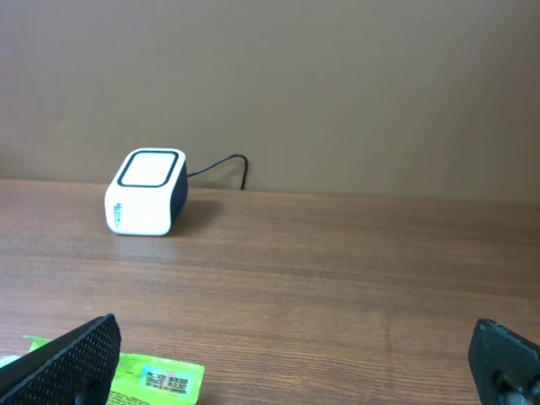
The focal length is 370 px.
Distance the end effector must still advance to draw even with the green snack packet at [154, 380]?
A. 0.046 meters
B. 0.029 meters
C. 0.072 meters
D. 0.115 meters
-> D
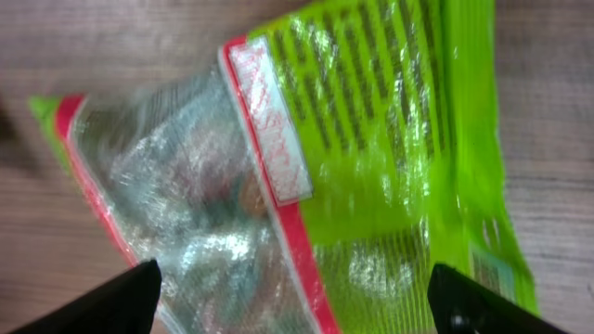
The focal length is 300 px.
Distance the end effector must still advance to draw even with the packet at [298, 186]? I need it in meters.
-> 0.014 meters.
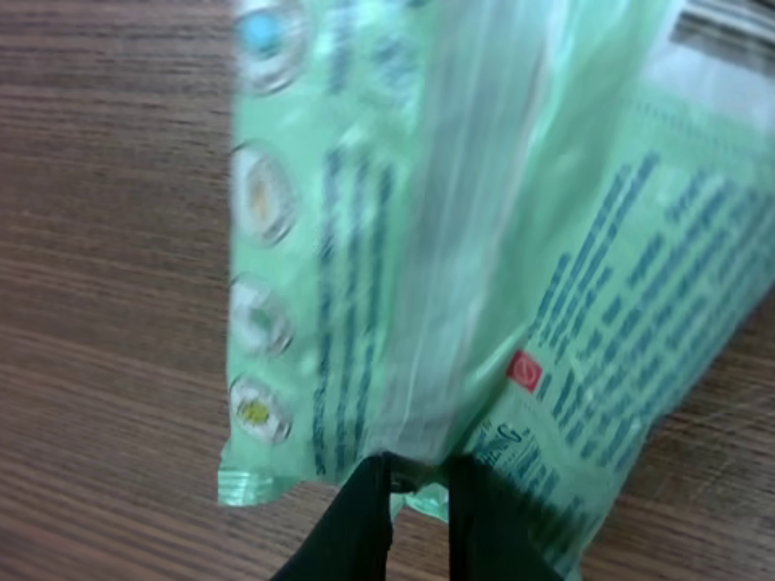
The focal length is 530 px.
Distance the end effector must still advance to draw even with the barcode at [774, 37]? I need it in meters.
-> 0.011 meters.
